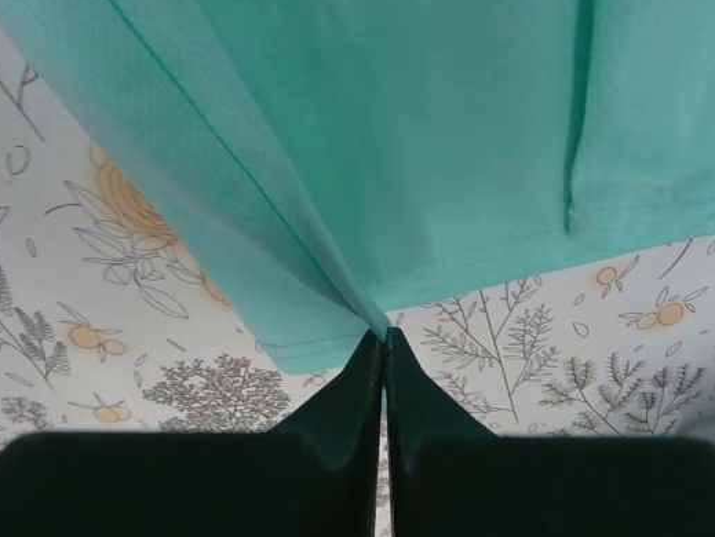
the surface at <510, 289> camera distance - 20.8 centimetres
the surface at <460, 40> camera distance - 14.8 centimetres
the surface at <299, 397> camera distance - 24.0 centimetres
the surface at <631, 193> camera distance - 18.3 centimetres
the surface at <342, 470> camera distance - 4.4 centimetres
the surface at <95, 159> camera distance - 16.5 centimetres
